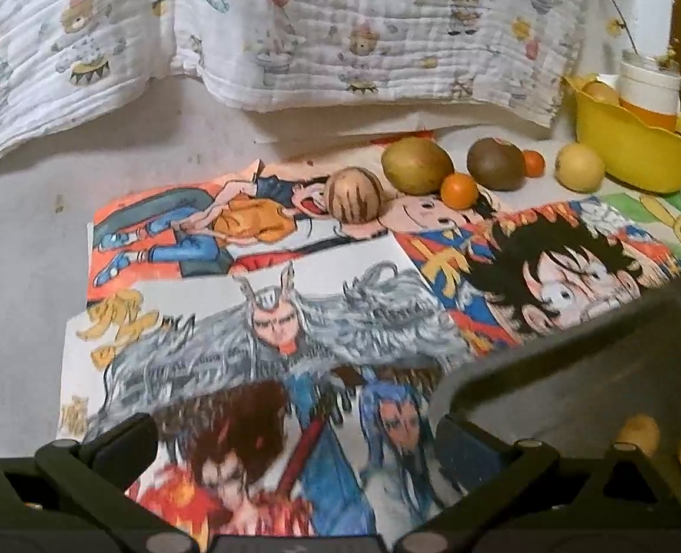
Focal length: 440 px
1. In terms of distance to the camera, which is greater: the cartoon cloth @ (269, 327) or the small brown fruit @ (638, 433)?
The cartoon cloth.
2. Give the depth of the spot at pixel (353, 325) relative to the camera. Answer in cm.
27.9 cm.
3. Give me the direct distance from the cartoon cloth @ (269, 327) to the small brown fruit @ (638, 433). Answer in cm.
23.4 cm.
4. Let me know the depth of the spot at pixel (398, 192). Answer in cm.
42.3 cm.
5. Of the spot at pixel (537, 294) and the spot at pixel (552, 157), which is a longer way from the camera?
The spot at pixel (552, 157).
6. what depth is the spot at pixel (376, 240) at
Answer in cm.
34.7 cm.
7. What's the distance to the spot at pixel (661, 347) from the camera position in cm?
25.7 cm.
